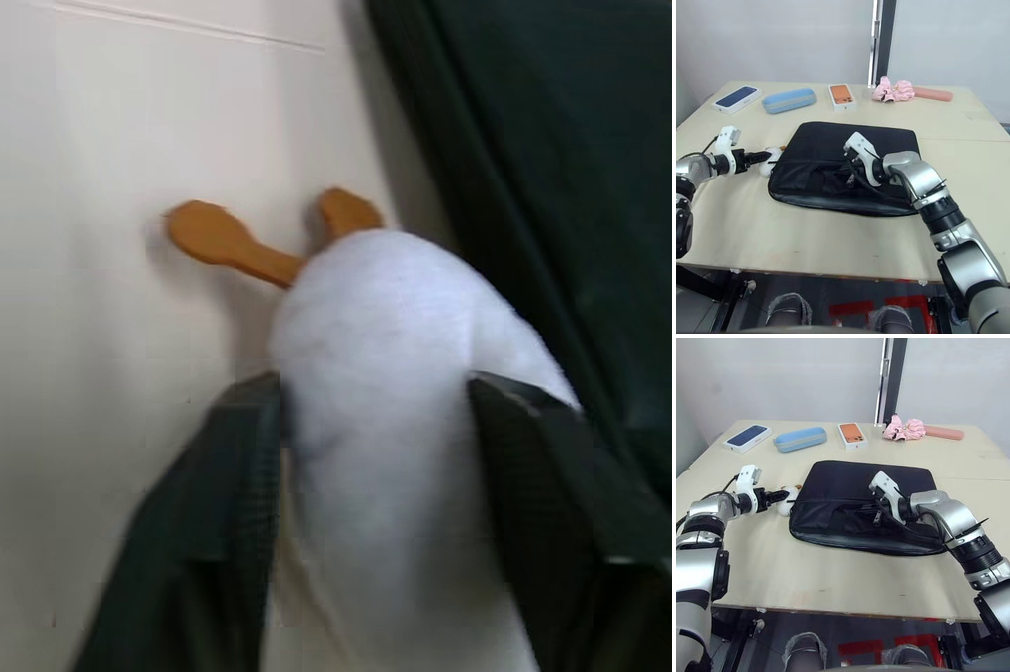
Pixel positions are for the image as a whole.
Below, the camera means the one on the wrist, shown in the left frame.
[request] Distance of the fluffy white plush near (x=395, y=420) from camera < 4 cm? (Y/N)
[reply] N
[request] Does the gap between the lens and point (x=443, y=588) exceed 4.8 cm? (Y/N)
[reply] Y
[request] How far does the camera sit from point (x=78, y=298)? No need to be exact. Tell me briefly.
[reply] Around 11 cm.
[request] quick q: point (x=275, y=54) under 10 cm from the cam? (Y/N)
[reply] N
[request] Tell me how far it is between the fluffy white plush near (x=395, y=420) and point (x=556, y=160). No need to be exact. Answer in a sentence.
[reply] I get 9 cm.
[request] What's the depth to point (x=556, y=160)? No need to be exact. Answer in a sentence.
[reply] It's roughly 14 cm from the lens.
